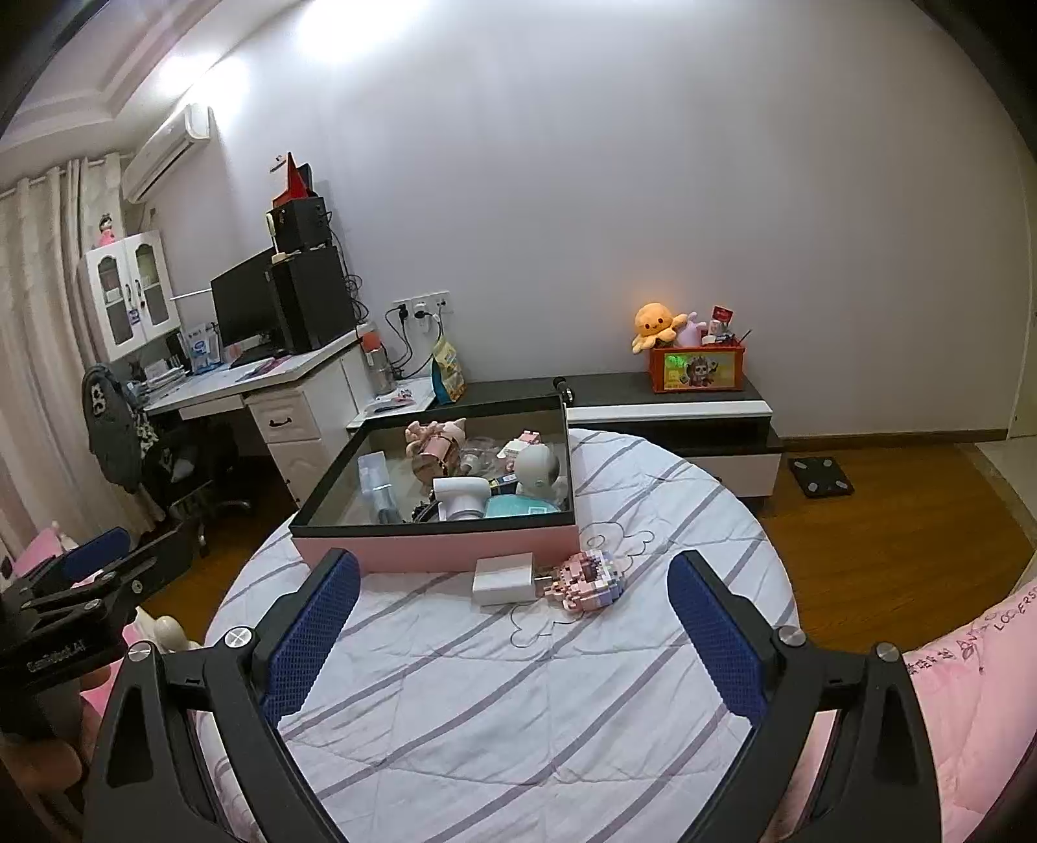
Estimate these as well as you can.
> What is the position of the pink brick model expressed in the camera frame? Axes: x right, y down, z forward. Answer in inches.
2.3, 4.1, 11.7
